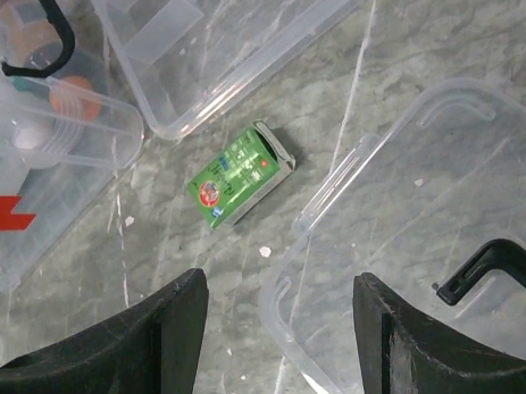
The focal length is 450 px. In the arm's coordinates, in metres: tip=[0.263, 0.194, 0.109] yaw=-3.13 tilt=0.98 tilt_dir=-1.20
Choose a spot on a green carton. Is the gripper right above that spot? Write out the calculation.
Green carton: pixel (255, 164)
Where the gripper would land: (378, 259)
Error right in the image ≈ -0.062 m
Error up in the image ≈ 0.052 m
Image right, in the arm's axes = (cos(yaw), sin(yaw)) = (cos(-3.13), sin(-3.13)) = (-1.000, -0.012)
Image up, in the arm's axes = (-sin(yaw), cos(yaw)) = (0.012, -1.000)
Move = error right × image right + error up × image up = -0.062 × (-1.000, -0.012) + 0.052 × (0.012, -1.000) = (0.063, -0.051) m
New position = tip + move = (0.263, 0.194) + (0.063, -0.051) = (0.326, 0.143) m
Distance to move = √(0.063² + (-0.051)²) = 0.081 m
Lined up (within 0.02 m)? 0.081 ≥ 0.02, so no
